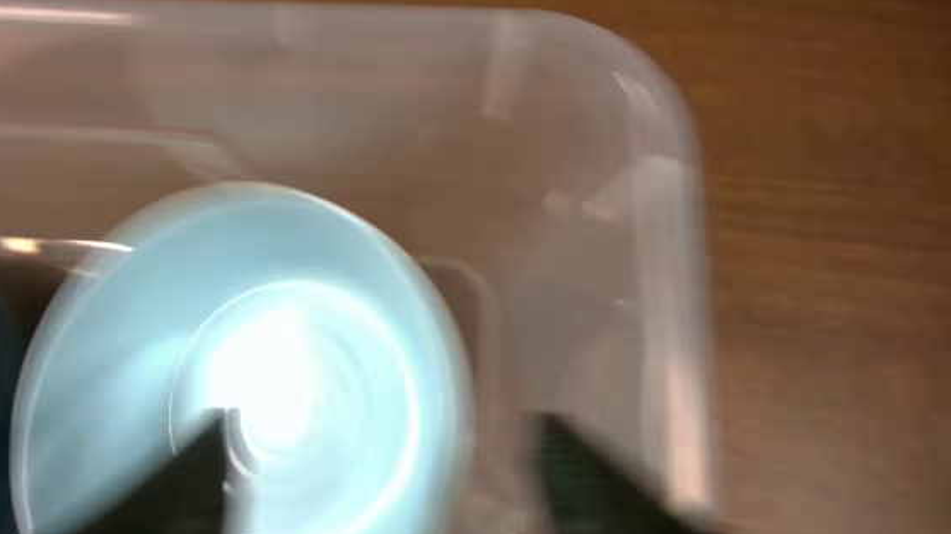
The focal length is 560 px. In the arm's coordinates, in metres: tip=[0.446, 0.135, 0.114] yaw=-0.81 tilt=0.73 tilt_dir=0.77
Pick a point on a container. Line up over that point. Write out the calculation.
Container: at (482, 125)
Going straight down, the gripper lands at: (400, 421)
Error right in the picture ≈ 0.035 m
Error up in the picture ≈ 0.127 m
Picture right, in the arm's axes = (cos(yaw), sin(yaw)) = (cos(-0.81), sin(-0.81)) = (0.689, -0.724)
Picture up, in the arm's axes = (-sin(yaw), cos(yaw)) = (0.724, 0.689)
Move = error right × picture right + error up × picture up = 0.035 × (0.689, -0.724) + 0.127 × (0.724, 0.689) = (0.116, 0.062) m
Target = tip + move = (0.446, 0.135) + (0.116, 0.062) = (0.562, 0.197) m
Distance to move = √(0.116² + 0.062²) = 0.132 m
Already lined up (within 0.02 m)? 0.132 ≥ 0.02, so no
